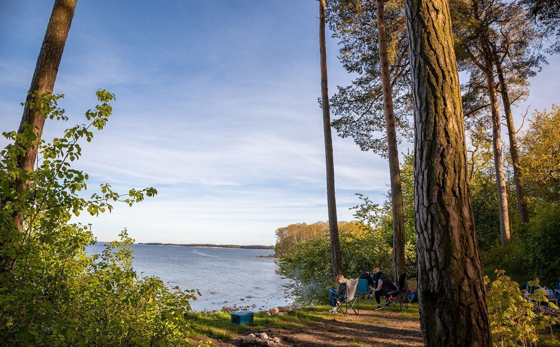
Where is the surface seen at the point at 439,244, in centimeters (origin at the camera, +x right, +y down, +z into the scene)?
(117, 52, 241)

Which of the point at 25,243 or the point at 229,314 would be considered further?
the point at 229,314

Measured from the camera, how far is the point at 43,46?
13.7 ft

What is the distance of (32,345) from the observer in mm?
1811

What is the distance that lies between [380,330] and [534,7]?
11.3m

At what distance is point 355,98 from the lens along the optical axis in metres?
11.2

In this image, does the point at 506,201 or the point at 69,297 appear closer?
the point at 69,297

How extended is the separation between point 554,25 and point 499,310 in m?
11.9

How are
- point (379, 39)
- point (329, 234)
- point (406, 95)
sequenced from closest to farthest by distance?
point (379, 39) → point (406, 95) → point (329, 234)

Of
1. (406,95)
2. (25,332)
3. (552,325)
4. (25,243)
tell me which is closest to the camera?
(25,332)

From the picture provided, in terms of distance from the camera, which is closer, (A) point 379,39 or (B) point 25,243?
(B) point 25,243

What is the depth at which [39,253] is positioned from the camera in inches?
102

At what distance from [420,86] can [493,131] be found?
1189 cm

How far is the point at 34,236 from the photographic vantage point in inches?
97.5

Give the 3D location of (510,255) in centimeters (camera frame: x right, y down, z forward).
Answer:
(793, 281, 1128)

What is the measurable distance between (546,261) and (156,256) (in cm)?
7949

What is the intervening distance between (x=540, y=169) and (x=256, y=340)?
41.8 feet

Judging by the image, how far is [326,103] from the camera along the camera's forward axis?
9578mm

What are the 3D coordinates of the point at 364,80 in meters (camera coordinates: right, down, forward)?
(2.85, -3.14, 11.13)

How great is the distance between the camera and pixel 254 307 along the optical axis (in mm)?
14352

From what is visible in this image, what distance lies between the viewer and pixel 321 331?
5992mm

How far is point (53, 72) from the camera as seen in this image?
412 centimetres

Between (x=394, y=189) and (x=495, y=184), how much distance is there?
11.4m
